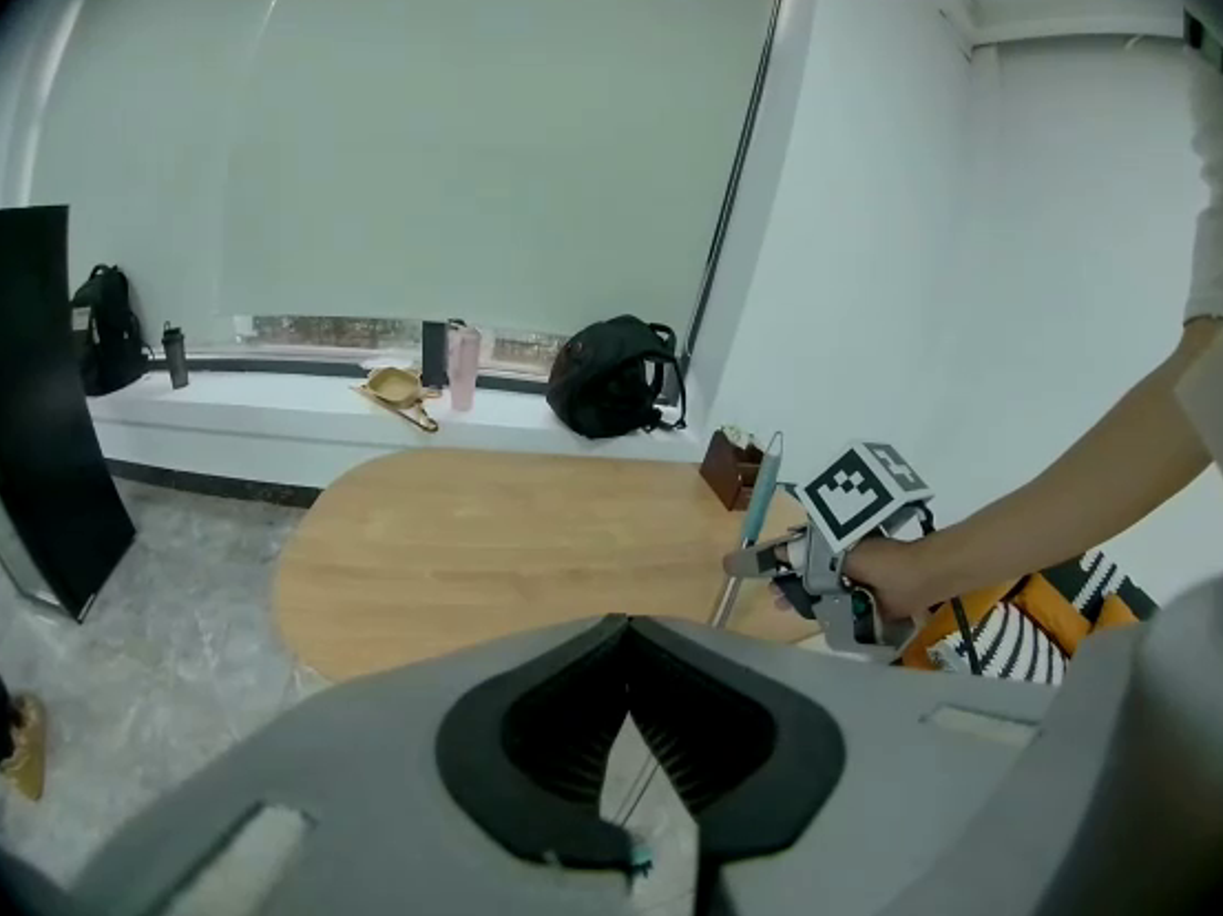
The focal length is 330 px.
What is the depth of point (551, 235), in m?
0.907
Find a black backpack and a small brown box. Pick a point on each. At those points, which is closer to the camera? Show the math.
Black backpack: at (600, 390), depth ~ 92.2 cm
Small brown box: at (733, 467), depth ~ 67.5 cm
Compare the depths: 67.5 < 92.2
Answer: small brown box
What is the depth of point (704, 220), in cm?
98.6
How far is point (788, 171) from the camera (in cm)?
75.2
